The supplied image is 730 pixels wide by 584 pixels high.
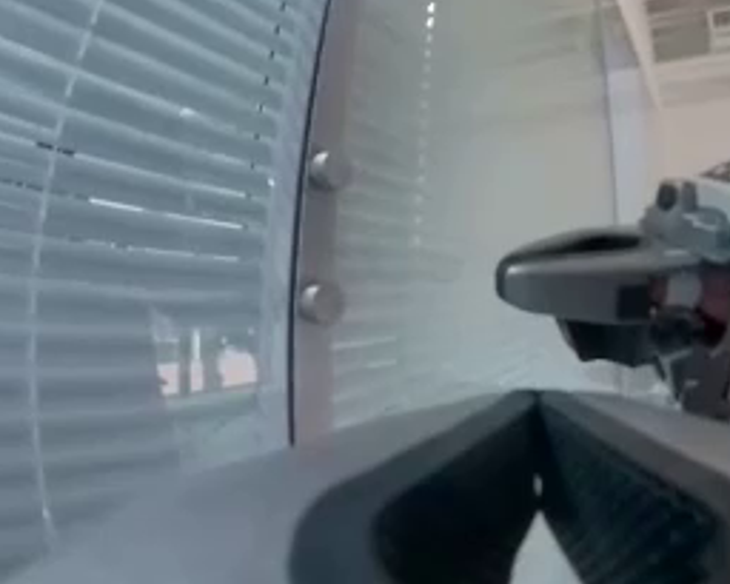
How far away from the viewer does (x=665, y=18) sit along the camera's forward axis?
2.33m

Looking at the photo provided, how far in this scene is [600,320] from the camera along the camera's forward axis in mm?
190

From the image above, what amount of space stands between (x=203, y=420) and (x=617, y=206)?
1185 mm

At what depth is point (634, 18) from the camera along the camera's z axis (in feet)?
5.68

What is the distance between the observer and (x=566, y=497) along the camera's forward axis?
0.09 meters

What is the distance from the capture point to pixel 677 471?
0.06m

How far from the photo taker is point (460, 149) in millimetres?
459

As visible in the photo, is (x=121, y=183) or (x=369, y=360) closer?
(x=121, y=183)

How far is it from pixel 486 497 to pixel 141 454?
8.67 inches

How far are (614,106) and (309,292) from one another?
1.31 metres

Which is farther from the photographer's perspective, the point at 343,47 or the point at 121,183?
the point at 343,47

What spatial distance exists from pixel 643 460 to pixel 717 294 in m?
0.17

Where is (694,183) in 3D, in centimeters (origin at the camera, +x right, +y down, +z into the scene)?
(19.1, -5.7, 19.7)

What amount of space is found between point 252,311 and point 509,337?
1.221 ft

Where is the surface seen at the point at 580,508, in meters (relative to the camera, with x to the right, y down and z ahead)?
(0.044, 0.051, 0.086)

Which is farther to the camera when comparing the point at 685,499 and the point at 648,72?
the point at 648,72

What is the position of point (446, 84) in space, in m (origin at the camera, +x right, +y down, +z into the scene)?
(0.081, -0.228, 0.433)

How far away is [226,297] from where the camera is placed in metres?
0.28

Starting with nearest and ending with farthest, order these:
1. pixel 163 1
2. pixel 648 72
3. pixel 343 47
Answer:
pixel 163 1 < pixel 343 47 < pixel 648 72

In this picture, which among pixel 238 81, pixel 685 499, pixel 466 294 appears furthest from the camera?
pixel 466 294

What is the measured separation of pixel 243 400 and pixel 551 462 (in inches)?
8.93

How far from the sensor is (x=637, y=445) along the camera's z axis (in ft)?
0.23

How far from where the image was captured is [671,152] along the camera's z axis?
8.403 feet
